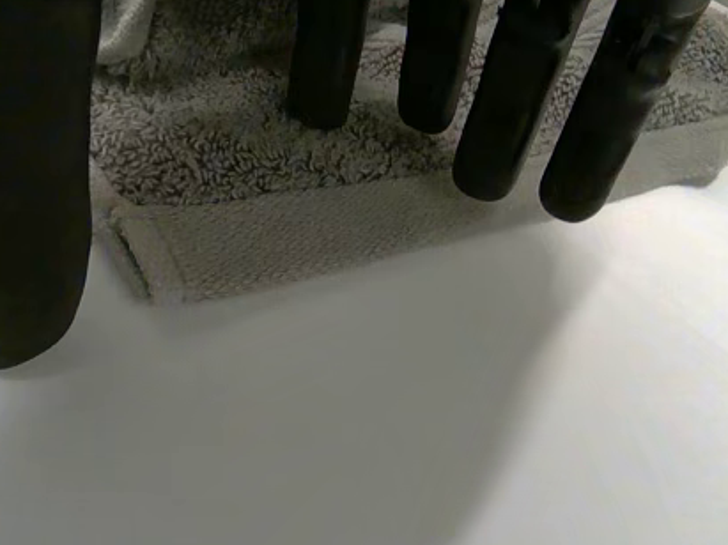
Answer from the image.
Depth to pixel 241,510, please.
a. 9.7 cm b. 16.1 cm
a
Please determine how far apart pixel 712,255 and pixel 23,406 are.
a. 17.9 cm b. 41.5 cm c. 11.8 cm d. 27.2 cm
a
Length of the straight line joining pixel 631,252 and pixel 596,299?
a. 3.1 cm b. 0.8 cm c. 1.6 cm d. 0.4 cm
a
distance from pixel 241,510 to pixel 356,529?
1.7 cm
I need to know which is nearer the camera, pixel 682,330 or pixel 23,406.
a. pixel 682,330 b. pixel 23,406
b
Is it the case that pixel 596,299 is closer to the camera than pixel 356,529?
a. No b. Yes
a
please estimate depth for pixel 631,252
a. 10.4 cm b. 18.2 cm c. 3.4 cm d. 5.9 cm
b
